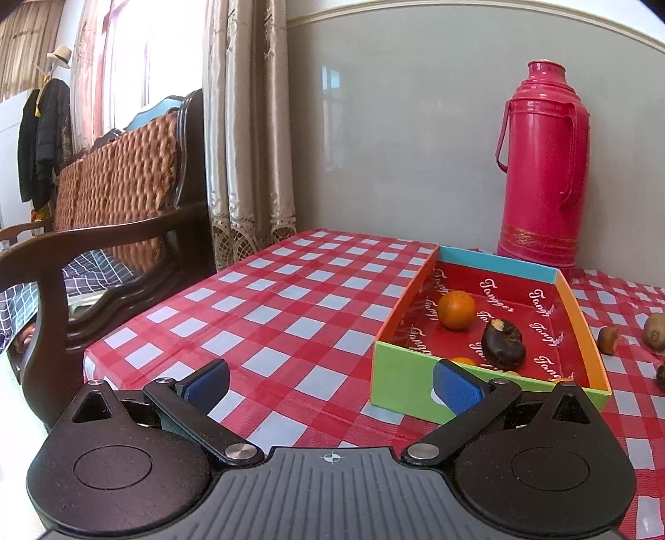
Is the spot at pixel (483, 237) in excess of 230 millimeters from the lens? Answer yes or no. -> Yes
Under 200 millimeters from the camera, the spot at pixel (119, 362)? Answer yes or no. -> No
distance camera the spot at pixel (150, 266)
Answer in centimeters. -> 70.5 centimeters
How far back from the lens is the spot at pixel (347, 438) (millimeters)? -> 189 millimeters
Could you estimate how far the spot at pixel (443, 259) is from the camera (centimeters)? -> 38.1 centimeters
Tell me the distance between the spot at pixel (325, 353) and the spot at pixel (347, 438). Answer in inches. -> 3.9 inches
